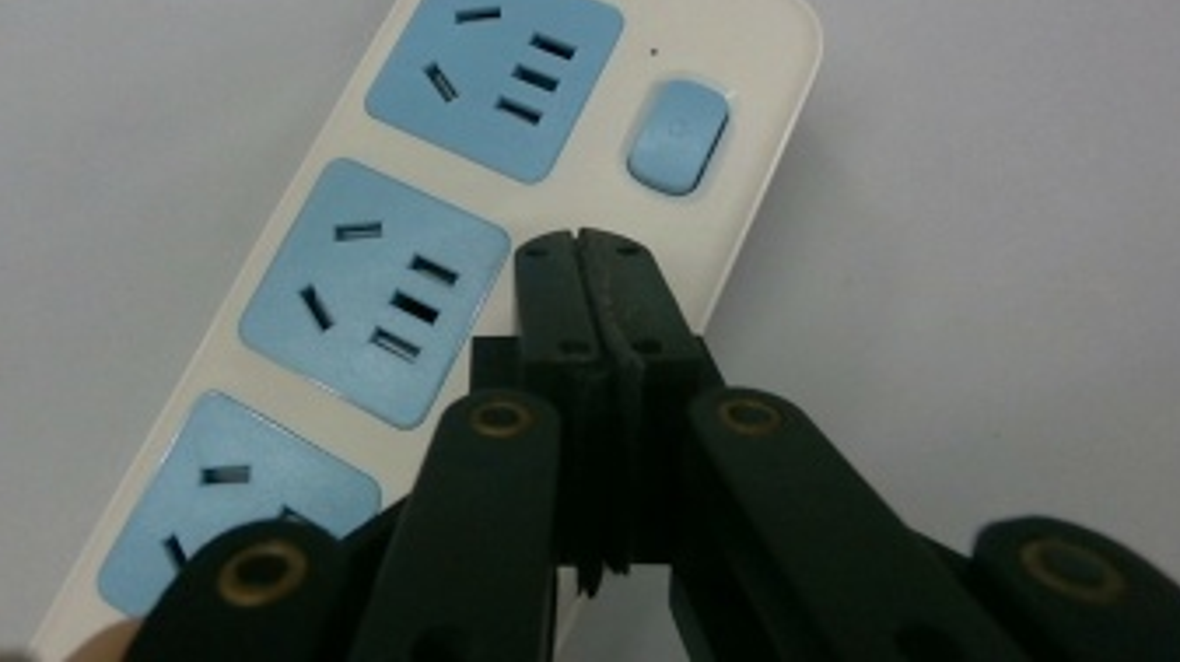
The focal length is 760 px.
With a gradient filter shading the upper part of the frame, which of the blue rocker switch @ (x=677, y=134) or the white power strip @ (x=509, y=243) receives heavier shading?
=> The blue rocker switch
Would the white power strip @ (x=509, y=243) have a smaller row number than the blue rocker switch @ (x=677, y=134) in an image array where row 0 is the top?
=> No
